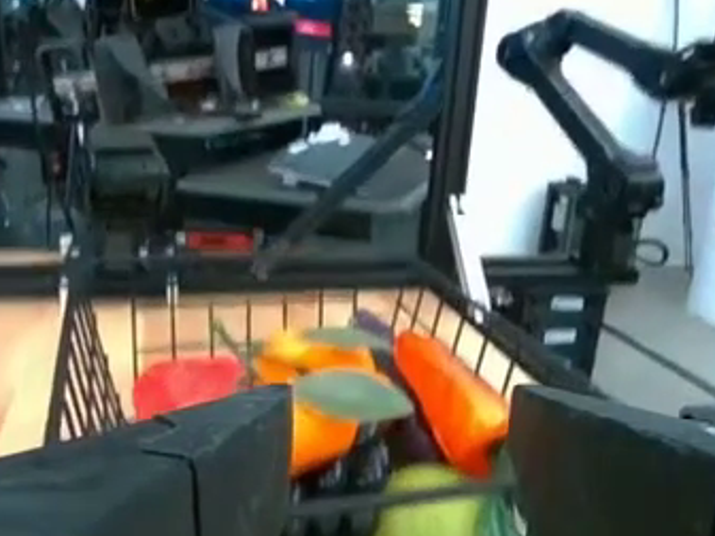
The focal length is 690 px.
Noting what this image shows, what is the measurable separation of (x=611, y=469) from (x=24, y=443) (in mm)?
464

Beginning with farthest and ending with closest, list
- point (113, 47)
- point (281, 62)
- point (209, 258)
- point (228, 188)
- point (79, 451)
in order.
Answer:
point (228, 188) > point (209, 258) > point (281, 62) > point (113, 47) > point (79, 451)

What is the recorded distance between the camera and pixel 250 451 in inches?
2.97

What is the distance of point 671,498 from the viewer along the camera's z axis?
0.072 m

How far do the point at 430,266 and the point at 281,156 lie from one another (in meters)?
0.367

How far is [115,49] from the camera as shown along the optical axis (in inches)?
18.56

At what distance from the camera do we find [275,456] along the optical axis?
0.087m

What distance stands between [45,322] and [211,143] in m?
0.600

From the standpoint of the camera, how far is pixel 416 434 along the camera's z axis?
0.347 metres

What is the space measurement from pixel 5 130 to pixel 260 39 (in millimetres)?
898

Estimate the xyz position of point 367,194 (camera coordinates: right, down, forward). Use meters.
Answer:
(0.013, -0.107, 1.026)

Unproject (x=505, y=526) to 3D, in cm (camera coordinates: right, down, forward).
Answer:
(6.1, 10.7, 28.1)

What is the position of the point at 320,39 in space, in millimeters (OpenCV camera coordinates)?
(-80, -480, 1471)

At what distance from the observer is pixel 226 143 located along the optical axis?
49.17 inches

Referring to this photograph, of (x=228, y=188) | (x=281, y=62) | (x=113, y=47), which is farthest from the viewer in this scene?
(x=228, y=188)

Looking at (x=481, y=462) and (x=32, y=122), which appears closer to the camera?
(x=481, y=462)

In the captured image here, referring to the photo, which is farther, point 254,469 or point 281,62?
point 281,62

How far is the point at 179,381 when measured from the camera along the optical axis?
402 millimetres

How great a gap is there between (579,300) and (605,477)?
865mm

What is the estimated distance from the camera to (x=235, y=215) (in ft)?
3.542

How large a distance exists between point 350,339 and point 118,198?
0.487 m

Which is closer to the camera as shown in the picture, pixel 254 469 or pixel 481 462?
pixel 254 469

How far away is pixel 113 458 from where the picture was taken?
5.9 centimetres
